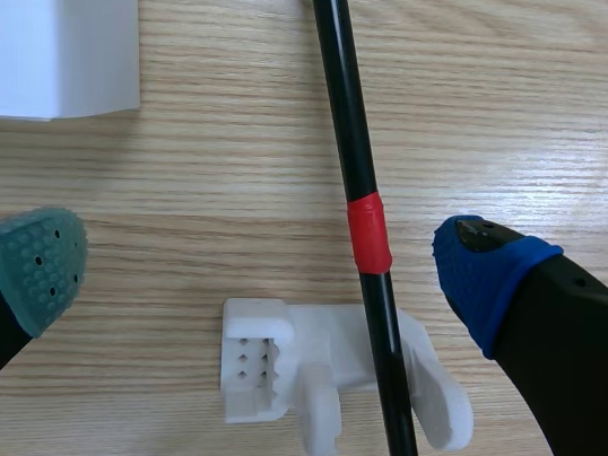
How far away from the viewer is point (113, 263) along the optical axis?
17.9 centimetres

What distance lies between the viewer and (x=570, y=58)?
7.32 inches

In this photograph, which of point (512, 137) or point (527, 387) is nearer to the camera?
point (527, 387)

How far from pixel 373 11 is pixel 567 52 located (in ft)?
0.289

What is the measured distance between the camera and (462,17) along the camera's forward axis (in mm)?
173

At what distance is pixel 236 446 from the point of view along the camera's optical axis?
21.5 cm

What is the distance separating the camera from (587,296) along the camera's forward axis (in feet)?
0.239

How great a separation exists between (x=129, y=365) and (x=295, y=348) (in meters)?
0.076

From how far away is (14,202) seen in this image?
166 millimetres

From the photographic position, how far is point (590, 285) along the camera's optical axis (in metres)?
0.078

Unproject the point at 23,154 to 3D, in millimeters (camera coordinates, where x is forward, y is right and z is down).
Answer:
(161, -104, -27)

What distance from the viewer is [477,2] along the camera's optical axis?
17.3cm

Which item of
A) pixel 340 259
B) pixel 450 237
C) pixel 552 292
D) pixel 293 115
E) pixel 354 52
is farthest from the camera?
pixel 340 259

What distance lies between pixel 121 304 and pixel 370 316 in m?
0.102

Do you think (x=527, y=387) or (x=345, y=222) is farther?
(x=345, y=222)

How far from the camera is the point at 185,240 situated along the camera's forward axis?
181 millimetres

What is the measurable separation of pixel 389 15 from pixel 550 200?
0.113 metres

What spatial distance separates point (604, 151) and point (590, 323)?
0.550 ft

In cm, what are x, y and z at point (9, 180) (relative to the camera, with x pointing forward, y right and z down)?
(16.3, -11.1, -1.8)

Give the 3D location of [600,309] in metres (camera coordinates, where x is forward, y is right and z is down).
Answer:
(0.069, 0.046, 0.013)

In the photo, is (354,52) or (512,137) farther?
(512,137)

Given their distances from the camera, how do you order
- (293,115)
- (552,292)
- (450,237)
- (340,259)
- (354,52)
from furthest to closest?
(340,259), (293,115), (354,52), (450,237), (552,292)

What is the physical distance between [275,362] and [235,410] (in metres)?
0.033
